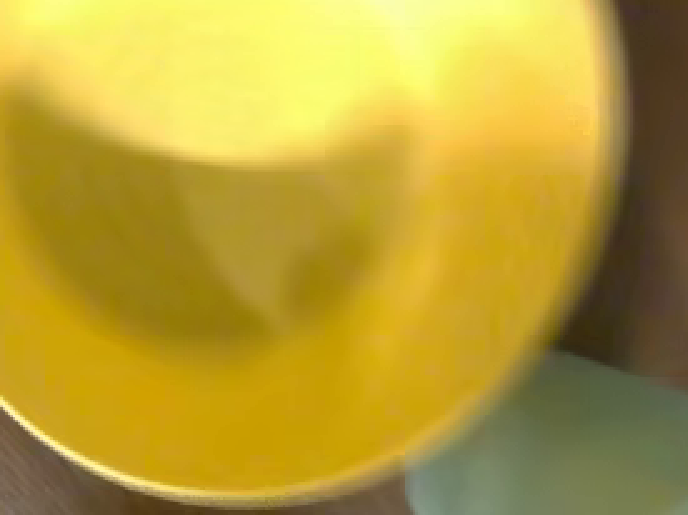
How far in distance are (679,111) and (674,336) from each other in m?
0.059

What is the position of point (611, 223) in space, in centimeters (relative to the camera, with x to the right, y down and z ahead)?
(6.5, -0.8, 22.2)

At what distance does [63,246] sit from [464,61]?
0.095 m

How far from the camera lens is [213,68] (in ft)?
0.578

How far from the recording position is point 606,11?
0.669ft

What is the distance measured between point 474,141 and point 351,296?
0.143 ft

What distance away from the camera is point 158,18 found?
0.170 meters

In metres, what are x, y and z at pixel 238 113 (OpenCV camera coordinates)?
(-0.023, -0.032, 0.180)

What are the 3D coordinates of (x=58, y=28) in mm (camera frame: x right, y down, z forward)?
(-59, -48, 162)

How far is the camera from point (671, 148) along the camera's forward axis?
8.74 inches

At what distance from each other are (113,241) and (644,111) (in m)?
0.132

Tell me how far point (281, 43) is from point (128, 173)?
1.71 inches

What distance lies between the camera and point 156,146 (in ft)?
0.573

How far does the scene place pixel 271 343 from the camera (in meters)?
0.191

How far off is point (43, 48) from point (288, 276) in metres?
0.074

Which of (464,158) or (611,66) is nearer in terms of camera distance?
(464,158)

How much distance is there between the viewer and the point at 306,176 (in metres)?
0.188

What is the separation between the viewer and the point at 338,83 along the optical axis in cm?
18.6

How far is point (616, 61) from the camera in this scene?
21.1 centimetres
